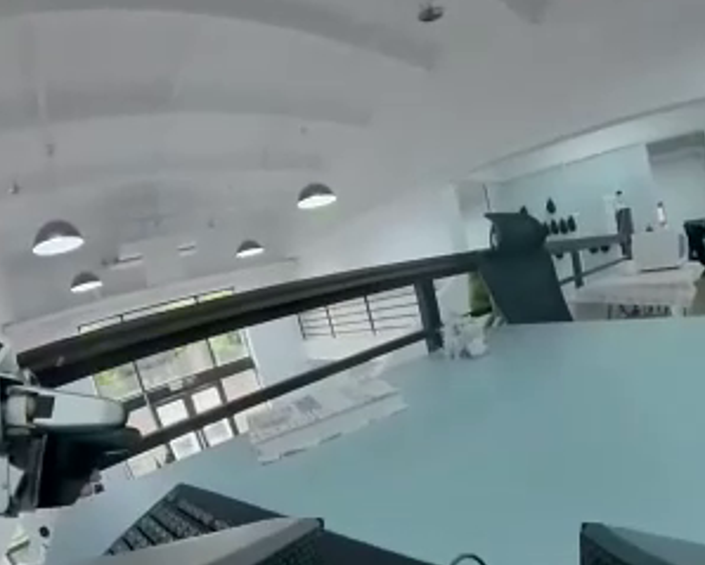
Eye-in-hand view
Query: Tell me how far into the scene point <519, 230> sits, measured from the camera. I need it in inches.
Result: Depth: 47.0 inches.
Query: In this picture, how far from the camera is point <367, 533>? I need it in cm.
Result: It's 27.2 centimetres away.
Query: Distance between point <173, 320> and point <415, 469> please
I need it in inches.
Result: About 22.8 inches apart.
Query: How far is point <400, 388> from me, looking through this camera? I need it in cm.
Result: About 67.6 centimetres from the camera.
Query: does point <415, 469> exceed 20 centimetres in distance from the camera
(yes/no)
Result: Yes.
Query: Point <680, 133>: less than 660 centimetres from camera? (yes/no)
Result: Yes.
